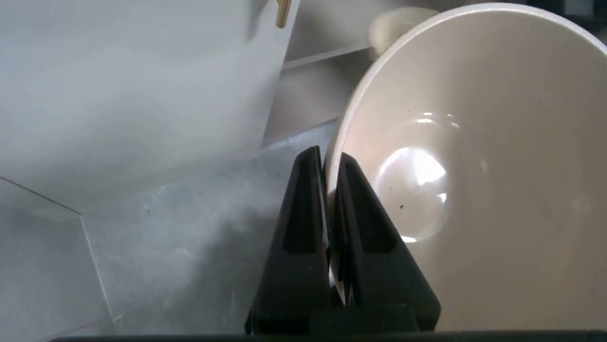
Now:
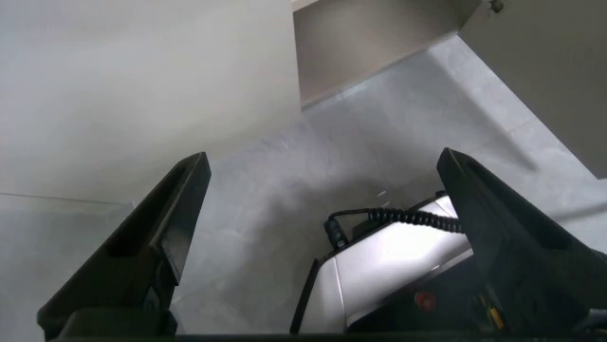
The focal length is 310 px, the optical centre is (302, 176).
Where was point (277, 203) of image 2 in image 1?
[229, 226]
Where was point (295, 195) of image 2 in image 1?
[245, 220]
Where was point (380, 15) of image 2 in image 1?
[323, 84]
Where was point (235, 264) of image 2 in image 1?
[184, 282]
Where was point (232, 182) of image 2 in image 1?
[188, 205]
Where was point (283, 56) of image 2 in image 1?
[266, 101]
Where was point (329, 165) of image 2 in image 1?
[275, 197]
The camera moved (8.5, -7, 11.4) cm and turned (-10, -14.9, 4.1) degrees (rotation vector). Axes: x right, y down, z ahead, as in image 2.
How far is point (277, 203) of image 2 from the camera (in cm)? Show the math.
Match in image 1: (229, 226)
Lens distortion: small
With the camera's turn undone = (229, 226) rotated by (10, 14.9, -4.1) degrees = (313, 173)
Shift in x = 313 − 277 = 36 px
Pixels from centre = 313 − 302 = 11 px
Depth = (focal length × move right − pixels from centre × move ahead) / shift = (310 × 8.5 − 11 × 11.4) / 36 = (2635 − 125.4) / 36 = 2509.6 / 36 = 69.7 cm
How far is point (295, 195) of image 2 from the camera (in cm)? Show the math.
Match in image 1: (245, 220)
Lens distortion: small
With the camera's turn undone = (245, 220) rotated by (10, 14.9, -4.1) degrees = (328, 166)
Shift in x = 328 − 295 = 33 px
Pixels from centre = 328 − 302 = 26 px
Depth = (focal length × move right − pixels from centre × move ahead) / shift = (310 × 8.5 − 26 × 11.4) / 33 = (2635 − 296.4) / 33 = 2338.6 / 33 = 70.9 cm
